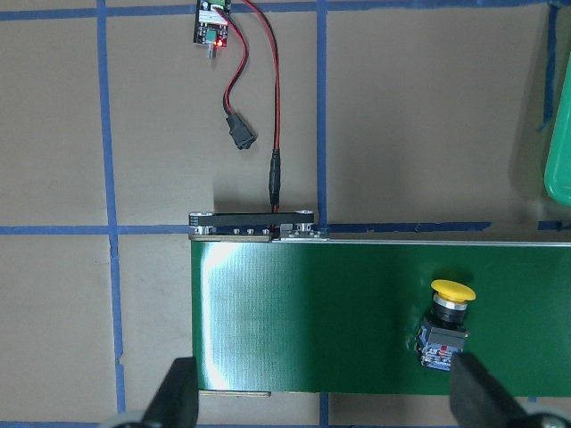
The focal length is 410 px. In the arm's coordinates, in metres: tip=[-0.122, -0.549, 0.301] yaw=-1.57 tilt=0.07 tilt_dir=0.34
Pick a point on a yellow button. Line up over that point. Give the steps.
Yellow button: pixel (452, 292)
Where the gripper would land: (308, 263)
Error right in the picture ≈ 0.130 m
Error up in the picture ≈ -0.026 m
Picture right, in the arm's axes = (cos(yaw), sin(yaw)) = (cos(-1.57), sin(-1.57)) = (0.001, -1.000)
Picture up, in the arm's axes = (-sin(yaw), cos(yaw)) = (1.000, 0.001)
Move = error right × picture right + error up × picture up = 0.130 × (0.001, -1.000) + (-0.026) × (1.000, 0.001) = (-0.026, -0.130) m
Target = tip + move = (-0.122, -0.549) + (-0.026, -0.130) = (-0.148, -0.679) m
Length of the move = √((-0.026)² + (-0.130)²) = 0.133 m
Lined up before the move (within 0.02 m)? 0.133 ≥ 0.02, so no
